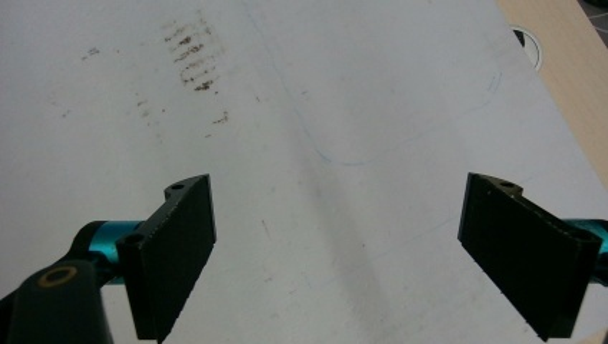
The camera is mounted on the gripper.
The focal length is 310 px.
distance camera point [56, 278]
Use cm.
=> About 5.8 centimetres
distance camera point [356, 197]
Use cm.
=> About 25.3 centimetres
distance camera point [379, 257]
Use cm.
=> About 24.7 centimetres
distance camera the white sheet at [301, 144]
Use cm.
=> About 25.9 centimetres
